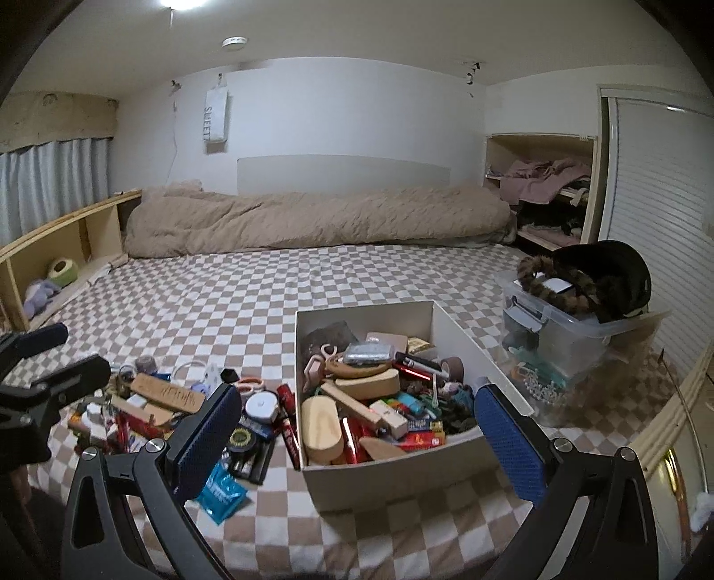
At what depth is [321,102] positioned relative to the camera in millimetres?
1090

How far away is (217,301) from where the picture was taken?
2.319 feet

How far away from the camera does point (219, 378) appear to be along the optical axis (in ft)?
1.38

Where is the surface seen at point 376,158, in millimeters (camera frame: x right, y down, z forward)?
(87, -769, 1275)

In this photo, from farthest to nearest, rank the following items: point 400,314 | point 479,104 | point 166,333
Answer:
1. point 479,104
2. point 166,333
3. point 400,314

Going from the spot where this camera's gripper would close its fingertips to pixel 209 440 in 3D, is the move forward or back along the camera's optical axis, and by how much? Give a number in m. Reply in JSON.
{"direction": "back", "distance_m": 0.052}

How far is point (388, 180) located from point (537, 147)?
34.70 inches

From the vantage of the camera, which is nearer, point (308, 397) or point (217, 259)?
point (308, 397)

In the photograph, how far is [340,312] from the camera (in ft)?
1.58

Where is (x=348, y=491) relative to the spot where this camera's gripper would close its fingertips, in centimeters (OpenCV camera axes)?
(-1.2, 15.0, 10.5)

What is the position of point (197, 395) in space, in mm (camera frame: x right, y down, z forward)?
(-261, 142, 374)

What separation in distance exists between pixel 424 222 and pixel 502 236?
0.43 meters

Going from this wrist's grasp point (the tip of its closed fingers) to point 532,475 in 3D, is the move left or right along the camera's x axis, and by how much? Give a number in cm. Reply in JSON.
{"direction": "right", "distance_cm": 5.0}

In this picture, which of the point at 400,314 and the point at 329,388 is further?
the point at 400,314

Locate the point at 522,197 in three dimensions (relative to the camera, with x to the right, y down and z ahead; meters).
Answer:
(0.769, -0.519, 1.066)

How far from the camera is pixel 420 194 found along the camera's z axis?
124.6 cm

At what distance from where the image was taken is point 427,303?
0.51 meters

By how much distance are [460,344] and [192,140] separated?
5.009ft

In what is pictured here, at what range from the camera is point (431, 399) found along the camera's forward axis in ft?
1.15

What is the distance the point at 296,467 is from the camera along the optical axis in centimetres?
31.1

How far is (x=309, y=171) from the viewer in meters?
1.25

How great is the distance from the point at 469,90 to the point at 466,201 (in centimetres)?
74.1

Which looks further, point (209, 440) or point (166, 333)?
point (166, 333)

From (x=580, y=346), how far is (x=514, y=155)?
1.56 meters

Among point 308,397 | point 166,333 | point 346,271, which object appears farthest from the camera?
point 346,271

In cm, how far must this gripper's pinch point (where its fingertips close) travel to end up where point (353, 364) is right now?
26.0

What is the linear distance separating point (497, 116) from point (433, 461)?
5.434 feet
